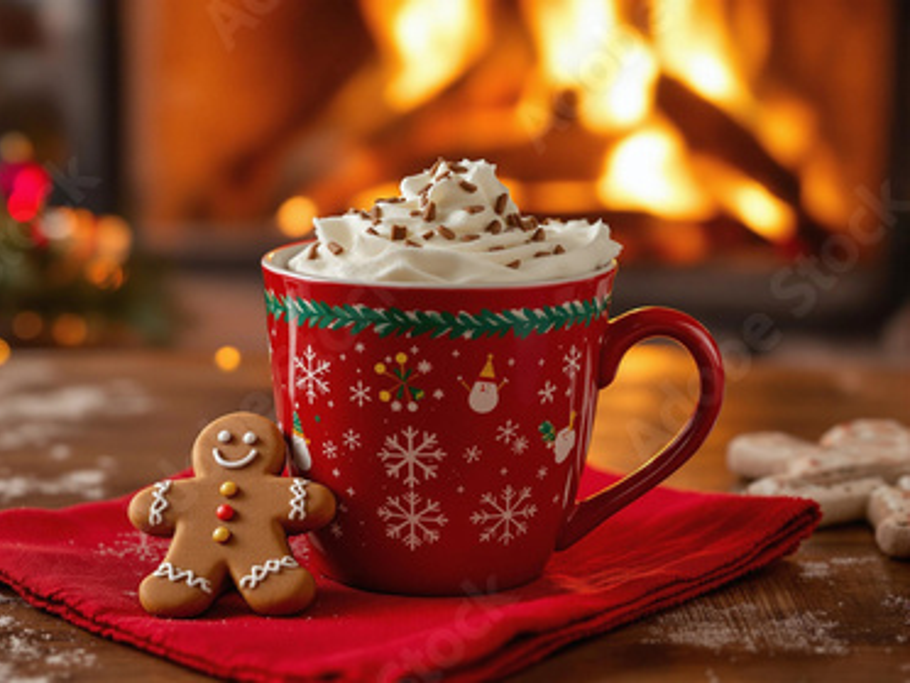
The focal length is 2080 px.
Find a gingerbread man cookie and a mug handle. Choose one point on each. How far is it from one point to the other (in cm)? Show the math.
Gingerbread man cookie: pixel (231, 525), depth: about 55.2 cm
Mug handle: pixel (688, 432), depth: about 57.6 cm
Offset across the image: about 12.8 cm
Depth offset = 57.6 - 55.2 = 2.4 cm
Total distance = sqrt(offset across the image^2 + depth offset^2) = sqrt(12.8^2 + 2.4^2) = 13.0 cm
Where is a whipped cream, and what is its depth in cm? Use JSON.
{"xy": [453, 236], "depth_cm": 55.3}
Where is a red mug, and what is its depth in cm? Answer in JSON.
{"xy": [458, 419], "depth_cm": 54.3}
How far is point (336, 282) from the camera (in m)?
0.542
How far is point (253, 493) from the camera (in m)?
0.555
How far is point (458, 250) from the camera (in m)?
0.548
